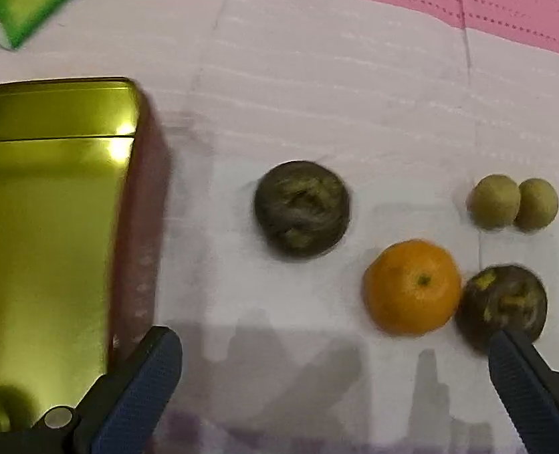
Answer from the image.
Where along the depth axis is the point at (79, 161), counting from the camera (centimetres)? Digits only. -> 18.9
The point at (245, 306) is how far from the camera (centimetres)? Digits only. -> 17.0
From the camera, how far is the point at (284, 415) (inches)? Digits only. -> 6.1
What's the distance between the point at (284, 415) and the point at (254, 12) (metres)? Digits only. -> 0.219
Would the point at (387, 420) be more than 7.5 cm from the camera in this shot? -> Yes
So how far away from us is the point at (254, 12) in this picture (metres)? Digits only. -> 0.227
